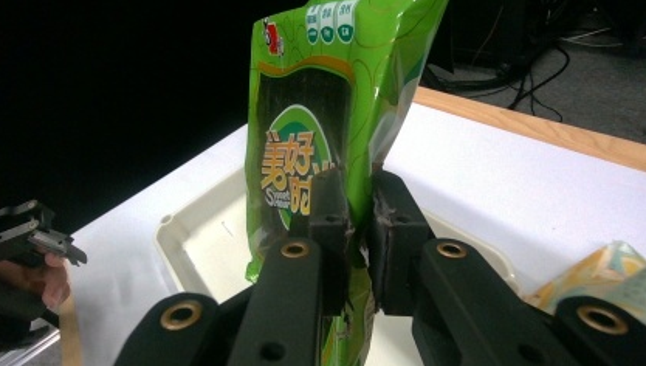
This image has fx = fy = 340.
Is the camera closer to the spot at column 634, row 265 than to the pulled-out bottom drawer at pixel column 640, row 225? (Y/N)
no pulled-out bottom drawer in view
